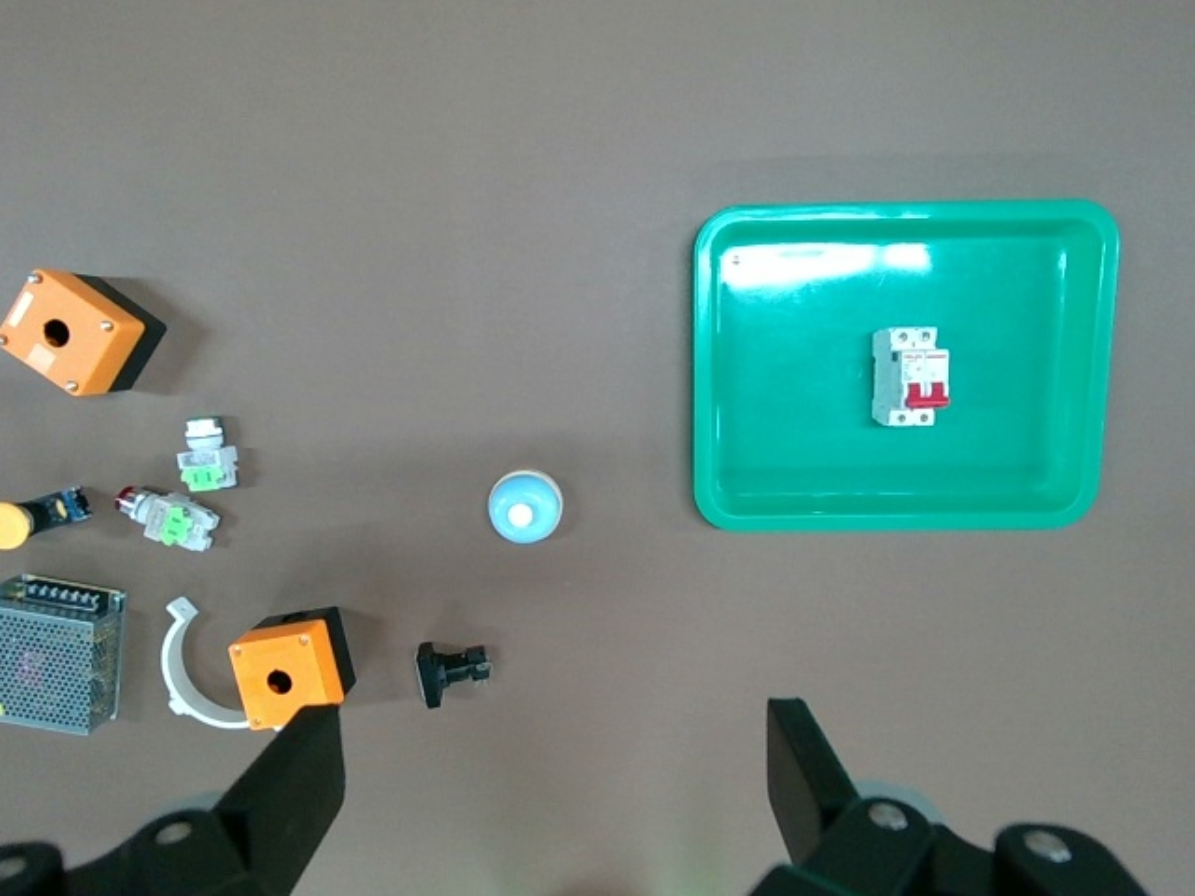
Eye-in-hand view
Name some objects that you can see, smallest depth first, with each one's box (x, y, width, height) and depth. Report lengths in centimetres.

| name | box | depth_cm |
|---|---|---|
| white circuit breaker | [872, 327, 78, 100] | 54.4 |
| orange and black box | [0, 269, 166, 129] | 56.4 |
| orange and black box | [230, 607, 127, 123] | 59.9 |
| green plastic tray | [693, 200, 425, 330] | 60.2 |
| black plastic part | [77, 274, 89, 118] | 61.2 |
| black plastic part | [416, 642, 75, 67] | 63.4 |
| metal power supply | [0, 573, 127, 162] | 63.7 |
| black plastic part | [254, 607, 103, 87] | 64.5 |
| white curved plastic part | [161, 597, 87, 133] | 65.6 |

